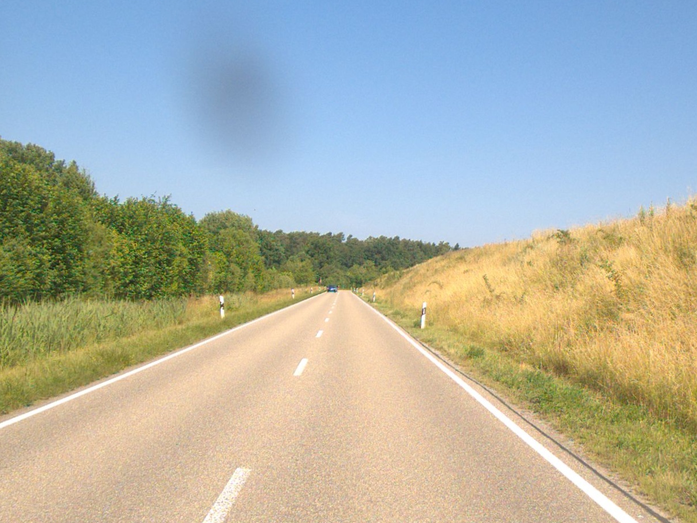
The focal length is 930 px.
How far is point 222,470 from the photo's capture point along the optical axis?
775 centimetres

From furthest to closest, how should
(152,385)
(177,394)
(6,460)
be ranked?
(152,385), (177,394), (6,460)

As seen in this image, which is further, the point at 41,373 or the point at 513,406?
the point at 41,373

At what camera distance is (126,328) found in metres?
25.8

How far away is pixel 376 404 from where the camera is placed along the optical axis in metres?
12.2

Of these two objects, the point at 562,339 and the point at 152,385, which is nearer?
the point at 152,385

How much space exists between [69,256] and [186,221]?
98.4 ft

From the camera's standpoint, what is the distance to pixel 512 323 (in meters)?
24.6

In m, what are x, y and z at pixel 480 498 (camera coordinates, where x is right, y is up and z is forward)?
(0.99, -1.69, 6.84)

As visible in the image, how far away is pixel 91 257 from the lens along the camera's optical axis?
44.5 metres

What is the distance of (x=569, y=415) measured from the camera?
10.8 meters

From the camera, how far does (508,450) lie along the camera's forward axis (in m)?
8.86

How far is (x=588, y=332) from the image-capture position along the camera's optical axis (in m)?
19.6

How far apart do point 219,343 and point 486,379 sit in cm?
972

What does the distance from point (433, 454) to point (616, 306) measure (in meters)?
12.9

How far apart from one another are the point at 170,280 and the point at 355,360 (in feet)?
147

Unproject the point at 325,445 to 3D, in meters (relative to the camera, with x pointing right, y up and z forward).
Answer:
(-0.22, -1.73, 9.14)

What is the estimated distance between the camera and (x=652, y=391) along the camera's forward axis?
40.4ft

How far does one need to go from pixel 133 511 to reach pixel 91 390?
7.46 m

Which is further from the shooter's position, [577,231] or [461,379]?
[577,231]

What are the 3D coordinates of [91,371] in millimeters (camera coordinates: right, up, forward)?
(-4019, -1656, 14767)

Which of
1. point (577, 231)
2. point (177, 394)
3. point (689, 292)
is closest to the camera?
point (177, 394)

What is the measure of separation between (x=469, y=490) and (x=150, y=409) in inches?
219
